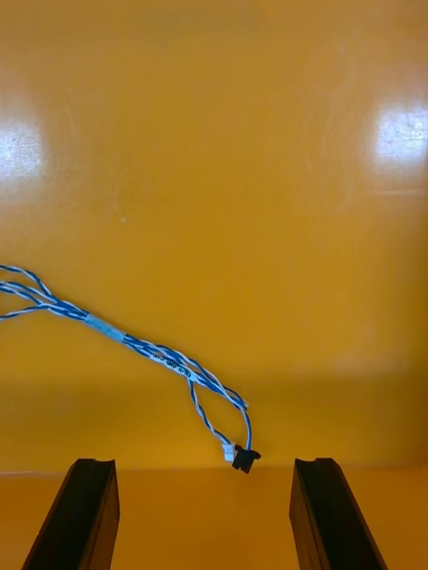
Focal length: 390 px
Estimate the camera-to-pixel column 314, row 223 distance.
7 inches.
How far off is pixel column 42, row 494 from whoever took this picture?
7 inches.
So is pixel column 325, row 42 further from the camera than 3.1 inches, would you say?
Yep.
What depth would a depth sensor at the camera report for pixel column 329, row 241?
7 inches.
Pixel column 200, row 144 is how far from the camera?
7 inches.
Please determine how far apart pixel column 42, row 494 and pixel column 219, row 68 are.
8 inches.
